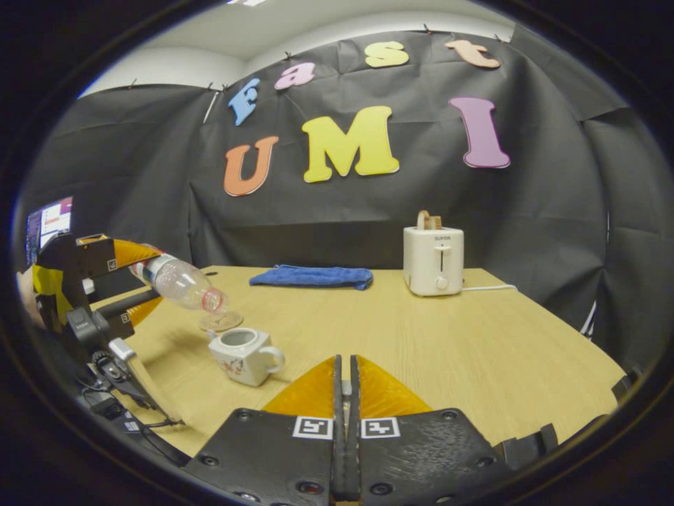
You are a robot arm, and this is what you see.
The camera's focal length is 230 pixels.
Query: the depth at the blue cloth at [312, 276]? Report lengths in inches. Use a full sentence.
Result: The scene depth at the blue cloth at [312, 276] is 23.9 in.
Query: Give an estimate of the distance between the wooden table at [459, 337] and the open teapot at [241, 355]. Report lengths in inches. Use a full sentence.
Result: The distance of the wooden table at [459, 337] from the open teapot at [241, 355] is about 11.3 in.
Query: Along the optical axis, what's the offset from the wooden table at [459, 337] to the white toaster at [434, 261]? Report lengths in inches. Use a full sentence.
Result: The range offset of the white toaster at [434, 261] beyond the wooden table at [459, 337] is 6.4 in.
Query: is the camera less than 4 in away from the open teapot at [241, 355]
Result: No
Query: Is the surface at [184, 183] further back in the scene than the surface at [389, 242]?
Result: Yes
